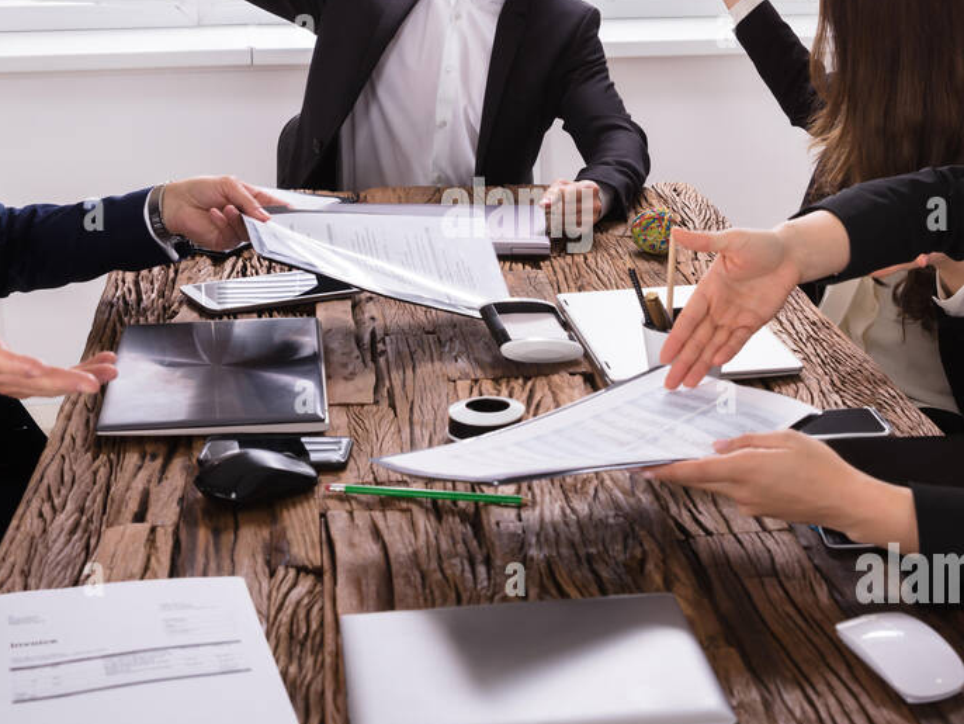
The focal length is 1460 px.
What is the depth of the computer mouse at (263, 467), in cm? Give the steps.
Edge pixels: (195, 475), (317, 472)
Real span across the line of sight ≈ 10.6 cm
Apparent span = sqrt((317 - 195)^2 + (475 - 472)^2) = 122 px
Distance from the camera = focal length * real span / apparent span = 1460 * 10.6 / 122 = 126.9 cm
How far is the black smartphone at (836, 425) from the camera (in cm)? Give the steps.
Edge pixels: (795, 427), (886, 420)
Real span across the line of sight ≈ 8.7 cm
Apparent span = sqrt((886 - 795)^2 + (427 - 420)^2) = 91 px
Distance from the camera = focal length * real span / apparent span = 1460 * 8.7 / 91 = 139.6 cm
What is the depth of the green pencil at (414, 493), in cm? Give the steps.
Edge pixels: (327, 487), (525, 500)
Real span across the line of sight ≈ 17.3 cm
Apparent span = sqrt((525 - 327)^2 + (500 - 487)^2) = 198 px
Distance from the camera = focal length * real span / apparent span = 1460 * 17.3 / 198 = 127.6 cm
